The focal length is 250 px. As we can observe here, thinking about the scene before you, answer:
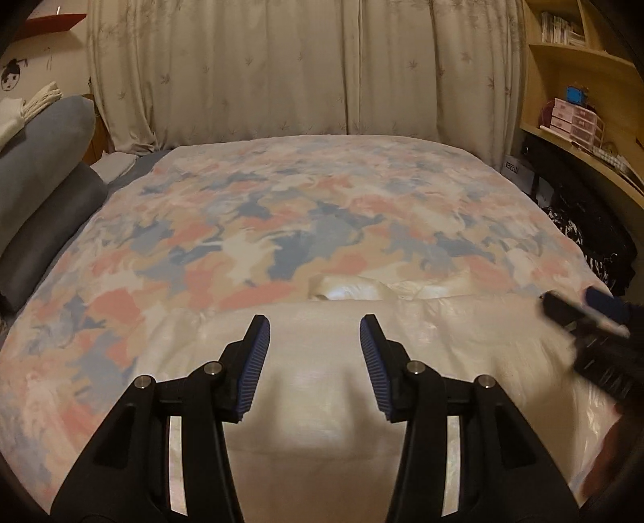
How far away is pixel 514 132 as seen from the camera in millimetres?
1022

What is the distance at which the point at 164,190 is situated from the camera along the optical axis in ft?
2.313

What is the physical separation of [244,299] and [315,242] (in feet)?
0.599

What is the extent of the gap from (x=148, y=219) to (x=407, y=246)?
0.664 metres

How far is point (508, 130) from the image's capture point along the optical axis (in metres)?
1.042

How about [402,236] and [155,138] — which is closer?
[402,236]

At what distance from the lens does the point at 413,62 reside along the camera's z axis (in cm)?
99.6

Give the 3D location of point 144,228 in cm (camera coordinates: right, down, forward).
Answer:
(-45.7, -7.2, 53.7)

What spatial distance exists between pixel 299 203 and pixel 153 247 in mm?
370

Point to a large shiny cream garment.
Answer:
(314,402)

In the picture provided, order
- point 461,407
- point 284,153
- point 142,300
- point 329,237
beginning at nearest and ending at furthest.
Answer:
point 461,407 < point 142,300 < point 329,237 < point 284,153

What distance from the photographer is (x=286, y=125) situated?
1.254 metres

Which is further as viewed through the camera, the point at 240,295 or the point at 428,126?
the point at 428,126

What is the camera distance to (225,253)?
459 millimetres

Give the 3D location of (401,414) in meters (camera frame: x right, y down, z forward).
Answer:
(0.027, 0.051, 0.064)

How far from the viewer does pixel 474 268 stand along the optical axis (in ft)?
1.371

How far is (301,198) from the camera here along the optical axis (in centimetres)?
62.1

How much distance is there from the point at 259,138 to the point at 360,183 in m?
0.754
